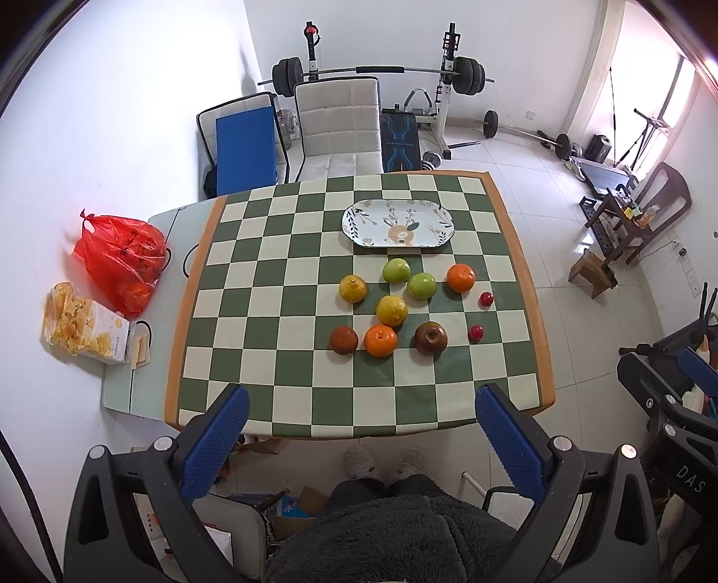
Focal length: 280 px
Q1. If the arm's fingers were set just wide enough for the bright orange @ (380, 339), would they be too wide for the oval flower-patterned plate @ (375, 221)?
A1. No

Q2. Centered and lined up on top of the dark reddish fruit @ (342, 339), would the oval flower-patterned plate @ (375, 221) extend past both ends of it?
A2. Yes

